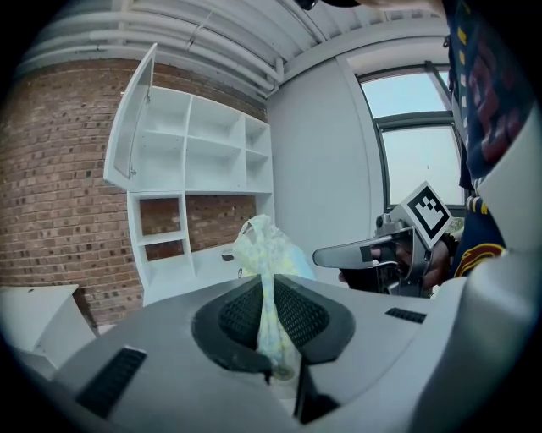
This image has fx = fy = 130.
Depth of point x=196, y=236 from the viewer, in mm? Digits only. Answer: 943
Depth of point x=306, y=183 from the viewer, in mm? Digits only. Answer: 1208
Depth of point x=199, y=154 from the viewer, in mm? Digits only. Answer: 860
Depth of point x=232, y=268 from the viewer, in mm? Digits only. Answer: 799
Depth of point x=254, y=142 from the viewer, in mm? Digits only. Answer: 1174
